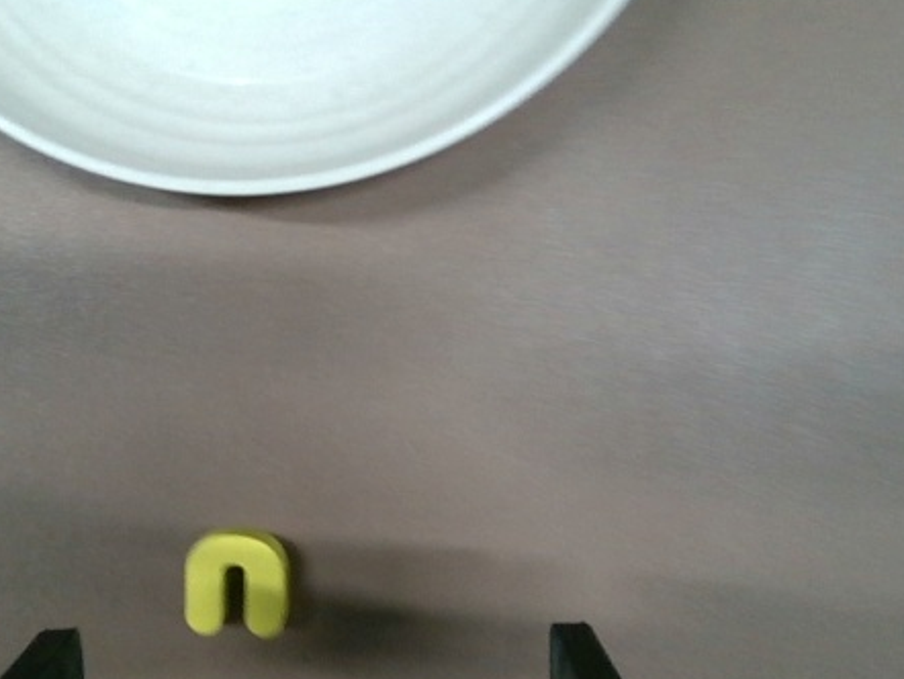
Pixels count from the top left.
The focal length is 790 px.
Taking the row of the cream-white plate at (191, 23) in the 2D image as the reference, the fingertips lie below it.
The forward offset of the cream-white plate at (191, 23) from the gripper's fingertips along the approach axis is 4cm.
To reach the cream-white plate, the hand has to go left.
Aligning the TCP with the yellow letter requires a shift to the left.
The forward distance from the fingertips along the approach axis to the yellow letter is 3cm.
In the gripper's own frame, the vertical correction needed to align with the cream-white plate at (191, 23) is 13cm up.
